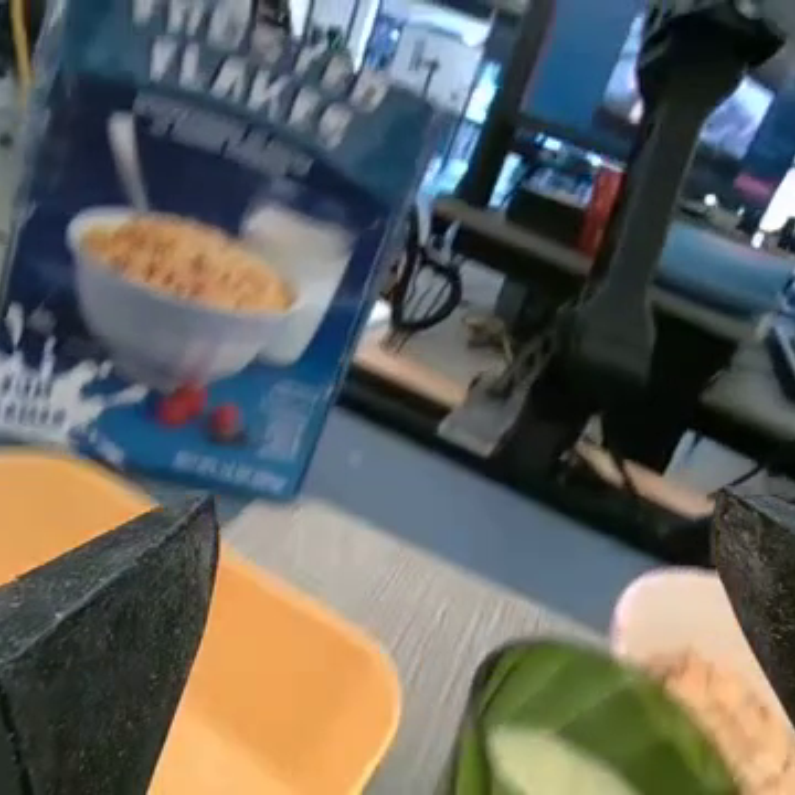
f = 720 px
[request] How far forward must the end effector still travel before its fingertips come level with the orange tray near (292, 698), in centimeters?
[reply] 12.8
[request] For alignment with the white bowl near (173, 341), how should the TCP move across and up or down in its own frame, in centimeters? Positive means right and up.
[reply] [-14.5, -5.2]
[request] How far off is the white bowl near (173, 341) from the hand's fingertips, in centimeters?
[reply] 34.4
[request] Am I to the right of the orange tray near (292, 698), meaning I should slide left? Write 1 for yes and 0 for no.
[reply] 1
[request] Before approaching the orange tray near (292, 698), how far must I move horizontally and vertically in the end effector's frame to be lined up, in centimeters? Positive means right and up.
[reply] [-5.4, -15.0]
